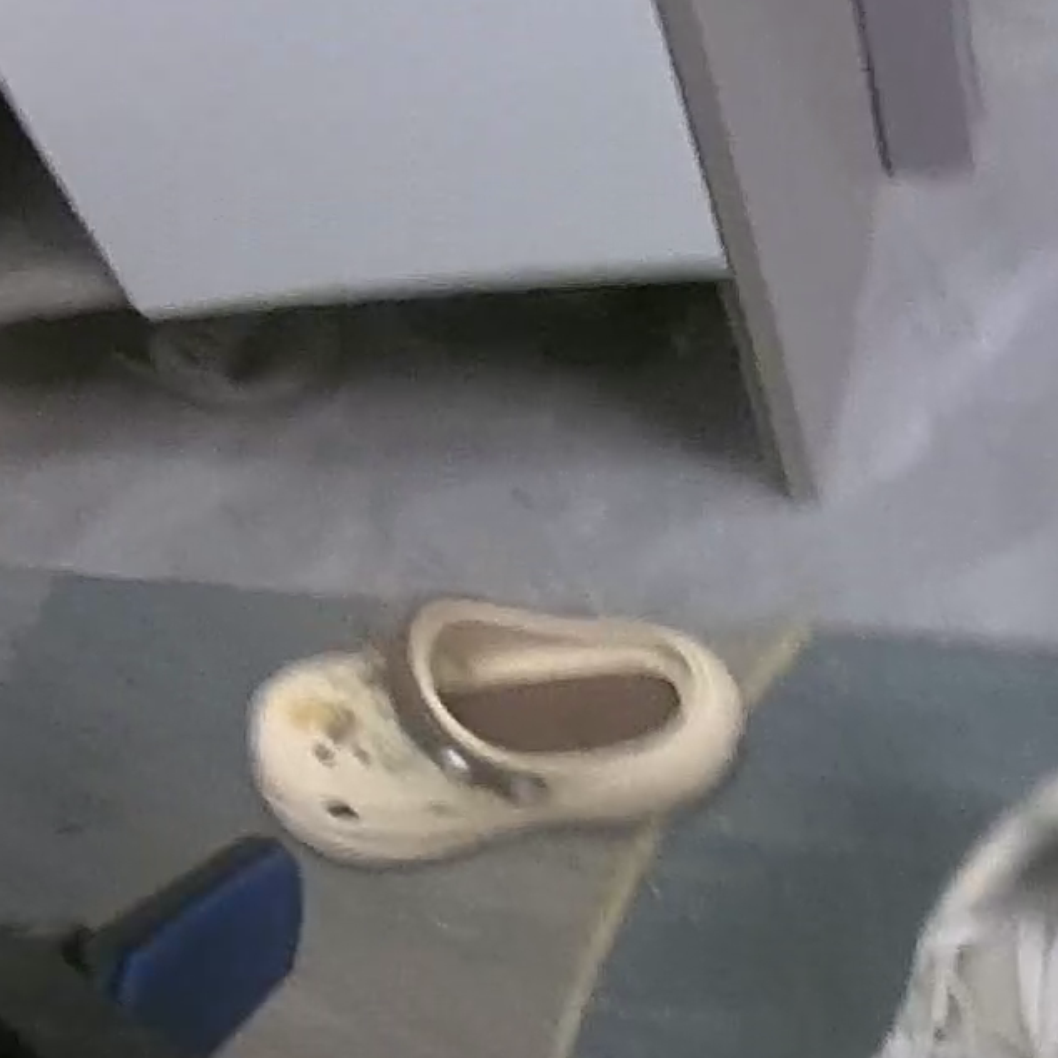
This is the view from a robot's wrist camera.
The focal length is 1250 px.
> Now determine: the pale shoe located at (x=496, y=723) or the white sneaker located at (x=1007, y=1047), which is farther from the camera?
The pale shoe.
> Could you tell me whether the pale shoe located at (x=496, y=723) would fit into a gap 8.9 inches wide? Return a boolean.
True
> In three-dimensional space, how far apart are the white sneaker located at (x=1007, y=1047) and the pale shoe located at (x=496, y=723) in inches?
11.6 inches.
